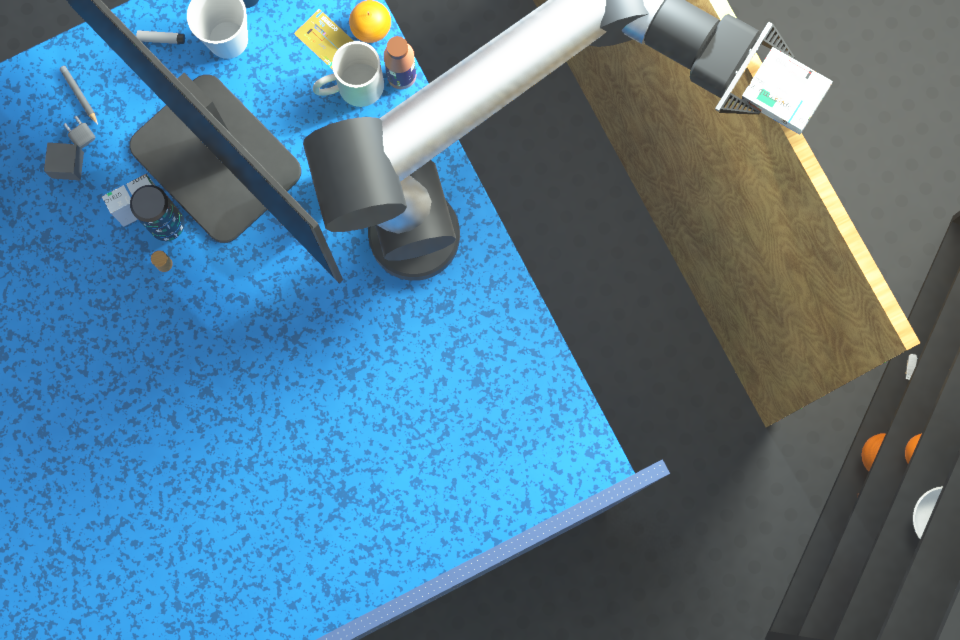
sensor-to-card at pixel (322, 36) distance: 2.39 m
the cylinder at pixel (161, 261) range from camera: 2.29 m
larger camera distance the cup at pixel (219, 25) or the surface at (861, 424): the surface at (861, 424)
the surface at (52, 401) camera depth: 2.30 m
